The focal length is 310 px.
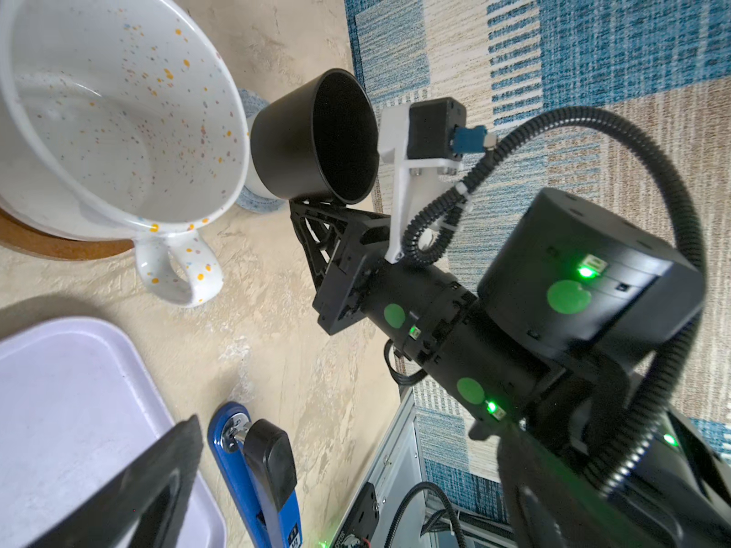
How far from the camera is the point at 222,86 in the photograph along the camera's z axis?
0.145m

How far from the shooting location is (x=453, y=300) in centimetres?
18.9

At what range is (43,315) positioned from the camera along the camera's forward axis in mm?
157

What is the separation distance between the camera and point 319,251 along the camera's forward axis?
25.0 centimetres

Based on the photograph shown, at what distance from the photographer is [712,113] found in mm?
354

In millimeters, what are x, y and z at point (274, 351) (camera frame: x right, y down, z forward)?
(-94, 73, 309)

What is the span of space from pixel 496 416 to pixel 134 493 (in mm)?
162

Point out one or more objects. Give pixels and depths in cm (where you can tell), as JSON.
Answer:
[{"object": "grey-blue coaster", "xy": [259, 202], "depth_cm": 28.4}, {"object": "black cup", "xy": [316, 142]}]

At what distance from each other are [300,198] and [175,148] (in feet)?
0.317

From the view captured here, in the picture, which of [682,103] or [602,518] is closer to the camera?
[602,518]

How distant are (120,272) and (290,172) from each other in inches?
5.10

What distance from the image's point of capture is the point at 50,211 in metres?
0.113

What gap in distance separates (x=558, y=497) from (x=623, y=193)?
1.504 feet

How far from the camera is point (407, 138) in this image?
0.597ft

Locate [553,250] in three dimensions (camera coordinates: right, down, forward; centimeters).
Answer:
(8.1, -1.0, 13.9)

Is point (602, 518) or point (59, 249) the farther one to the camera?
point (59, 249)

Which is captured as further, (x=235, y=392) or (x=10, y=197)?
(x=235, y=392)

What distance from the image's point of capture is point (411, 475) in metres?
0.642
